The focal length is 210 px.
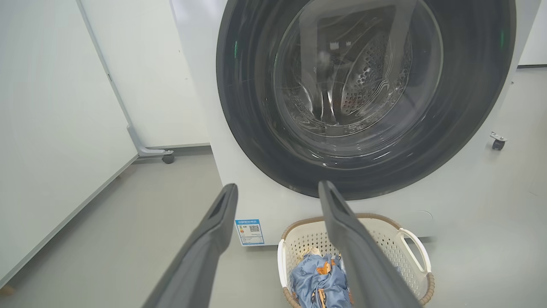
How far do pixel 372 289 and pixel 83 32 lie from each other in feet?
3.93

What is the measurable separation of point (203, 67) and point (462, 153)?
0.56 m

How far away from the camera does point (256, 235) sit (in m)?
0.59

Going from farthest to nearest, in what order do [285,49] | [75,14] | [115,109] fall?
1. [115,109]
2. [75,14]
3. [285,49]

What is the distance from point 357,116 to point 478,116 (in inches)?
8.13

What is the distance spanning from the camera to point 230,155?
0.46 meters

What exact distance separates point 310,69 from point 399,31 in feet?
0.53

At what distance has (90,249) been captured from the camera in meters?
0.67

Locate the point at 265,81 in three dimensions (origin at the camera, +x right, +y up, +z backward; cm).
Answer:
(-1.6, 15.1, -38.4)

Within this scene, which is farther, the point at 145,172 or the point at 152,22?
the point at 145,172

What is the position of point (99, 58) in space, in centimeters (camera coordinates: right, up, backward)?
(-74.6, 45.0, -86.1)

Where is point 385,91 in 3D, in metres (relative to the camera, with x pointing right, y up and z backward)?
(0.226, 0.148, -0.425)

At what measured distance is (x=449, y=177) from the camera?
1.543ft

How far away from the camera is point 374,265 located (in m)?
0.07

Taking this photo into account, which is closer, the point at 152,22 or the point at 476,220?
the point at 476,220

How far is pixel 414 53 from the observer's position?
366mm

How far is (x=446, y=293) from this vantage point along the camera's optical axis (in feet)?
1.57

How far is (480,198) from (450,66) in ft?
2.09

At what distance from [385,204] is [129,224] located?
85.1cm

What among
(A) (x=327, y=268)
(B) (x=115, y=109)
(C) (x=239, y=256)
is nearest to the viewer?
(A) (x=327, y=268)

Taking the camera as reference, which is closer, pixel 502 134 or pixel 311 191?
pixel 311 191

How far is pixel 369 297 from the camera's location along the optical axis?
6.4 cm

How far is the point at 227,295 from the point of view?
0.52 meters
